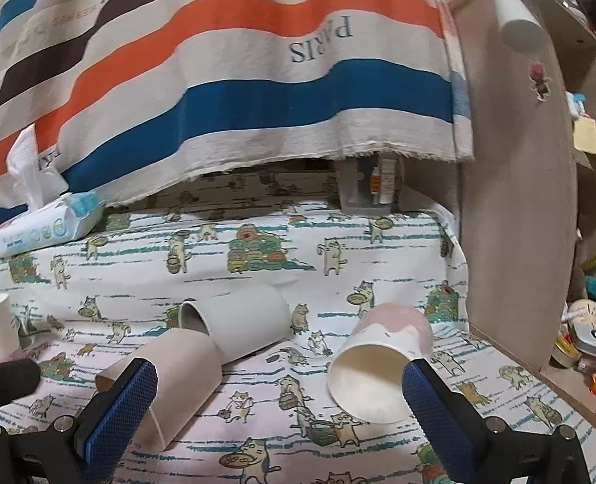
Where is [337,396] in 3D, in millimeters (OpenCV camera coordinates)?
(36, 132, 230)

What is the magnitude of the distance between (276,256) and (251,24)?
1.030 ft

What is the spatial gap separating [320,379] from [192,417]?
135mm

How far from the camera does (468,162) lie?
0.37 m

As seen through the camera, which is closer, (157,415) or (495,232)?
(157,415)

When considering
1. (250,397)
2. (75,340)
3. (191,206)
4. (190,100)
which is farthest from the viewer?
(191,206)

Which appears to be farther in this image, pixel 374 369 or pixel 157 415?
pixel 374 369

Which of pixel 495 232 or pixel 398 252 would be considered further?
pixel 398 252

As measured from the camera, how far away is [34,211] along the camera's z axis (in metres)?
0.33

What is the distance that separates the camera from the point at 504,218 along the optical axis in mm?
309

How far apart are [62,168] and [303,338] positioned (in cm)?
49.3

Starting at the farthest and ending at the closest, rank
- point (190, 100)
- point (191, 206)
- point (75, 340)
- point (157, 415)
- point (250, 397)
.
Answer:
point (191, 206)
point (75, 340)
point (190, 100)
point (250, 397)
point (157, 415)

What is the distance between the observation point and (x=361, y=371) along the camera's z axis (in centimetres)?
25.6

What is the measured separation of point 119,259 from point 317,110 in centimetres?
33.2

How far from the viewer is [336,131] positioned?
13.70 inches

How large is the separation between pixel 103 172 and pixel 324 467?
0.48 metres

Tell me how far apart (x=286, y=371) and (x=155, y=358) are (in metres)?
0.14

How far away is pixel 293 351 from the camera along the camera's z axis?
342 millimetres

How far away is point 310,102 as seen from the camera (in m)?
0.38

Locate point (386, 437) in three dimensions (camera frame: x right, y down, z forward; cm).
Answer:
(7.5, 15.6, 19.5)

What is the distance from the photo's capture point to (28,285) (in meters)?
0.33

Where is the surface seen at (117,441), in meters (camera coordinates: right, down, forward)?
(-0.054, 0.059, 0.061)

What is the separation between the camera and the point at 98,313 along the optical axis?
345 mm
